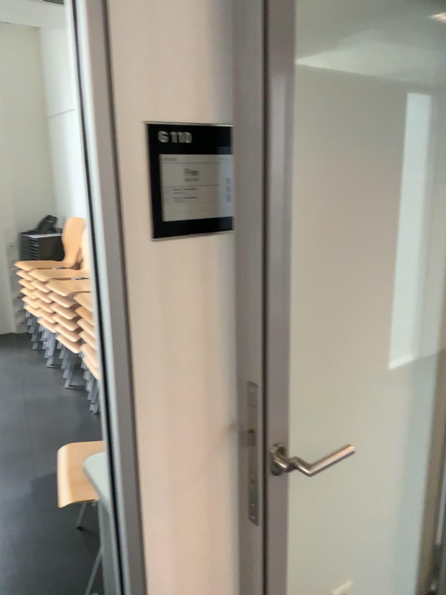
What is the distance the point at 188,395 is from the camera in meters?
1.07

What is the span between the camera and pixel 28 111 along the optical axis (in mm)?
2320

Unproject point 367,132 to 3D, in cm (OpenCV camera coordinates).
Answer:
(36, -40, 124)

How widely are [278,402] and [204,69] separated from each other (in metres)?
0.66

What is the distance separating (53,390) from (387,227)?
6.38 ft

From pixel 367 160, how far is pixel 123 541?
1.06 metres

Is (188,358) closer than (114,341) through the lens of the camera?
No

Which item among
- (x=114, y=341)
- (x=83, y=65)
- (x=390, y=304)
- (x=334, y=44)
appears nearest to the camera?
(x=83, y=65)

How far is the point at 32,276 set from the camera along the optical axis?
243 centimetres

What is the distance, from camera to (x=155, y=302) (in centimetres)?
98

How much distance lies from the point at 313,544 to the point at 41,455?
6.03 ft

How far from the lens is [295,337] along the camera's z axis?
1.23 m

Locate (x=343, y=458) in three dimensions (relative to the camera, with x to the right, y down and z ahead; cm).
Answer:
(29, 39, 117)

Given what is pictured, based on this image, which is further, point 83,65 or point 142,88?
point 142,88

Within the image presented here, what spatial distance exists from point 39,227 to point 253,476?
1770 mm

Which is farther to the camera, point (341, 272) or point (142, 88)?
point (341, 272)

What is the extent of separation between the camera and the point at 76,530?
7.54 ft

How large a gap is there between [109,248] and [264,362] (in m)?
0.37

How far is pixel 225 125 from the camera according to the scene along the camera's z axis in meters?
0.99

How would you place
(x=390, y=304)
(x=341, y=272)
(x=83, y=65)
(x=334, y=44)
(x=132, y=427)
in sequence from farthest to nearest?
(x=390, y=304)
(x=341, y=272)
(x=334, y=44)
(x=132, y=427)
(x=83, y=65)

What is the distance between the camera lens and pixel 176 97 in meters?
0.92

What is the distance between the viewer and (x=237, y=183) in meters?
0.92

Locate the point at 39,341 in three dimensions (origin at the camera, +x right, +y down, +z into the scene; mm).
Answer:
(-913, 253, 2471)
